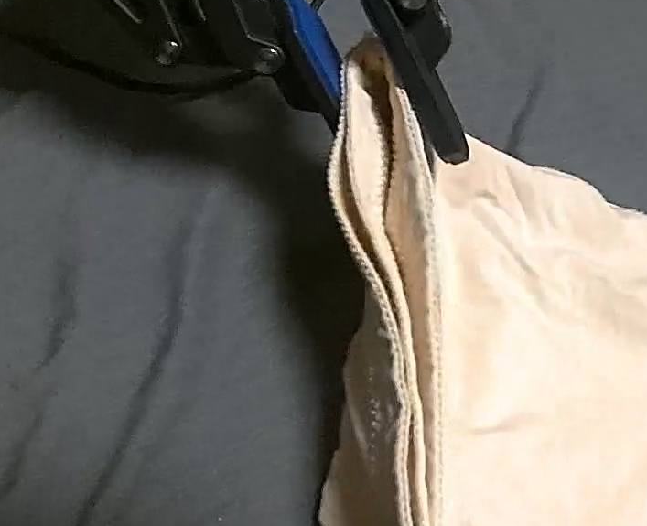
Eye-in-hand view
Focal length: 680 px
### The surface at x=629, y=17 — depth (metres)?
The depth is 0.268 metres.

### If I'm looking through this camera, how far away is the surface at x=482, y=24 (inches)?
That's 9.5 inches.

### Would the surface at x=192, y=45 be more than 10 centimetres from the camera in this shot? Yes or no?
yes

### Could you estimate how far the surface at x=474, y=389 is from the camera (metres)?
Roughly 0.175 metres from the viewpoint.

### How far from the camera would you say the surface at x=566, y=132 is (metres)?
Depth: 0.219 metres.

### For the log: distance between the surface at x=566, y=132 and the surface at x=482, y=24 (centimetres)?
Just about 5.7 centimetres.

